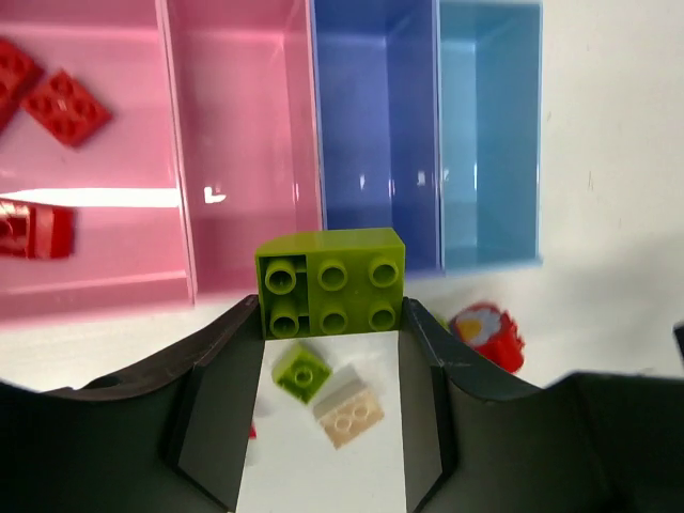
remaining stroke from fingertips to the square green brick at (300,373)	48 millimeters
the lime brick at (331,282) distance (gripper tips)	24 millimeters
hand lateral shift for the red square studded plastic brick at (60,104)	left by 156 millimeters
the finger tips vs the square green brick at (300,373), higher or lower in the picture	higher
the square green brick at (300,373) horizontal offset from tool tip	left by 24 millimeters
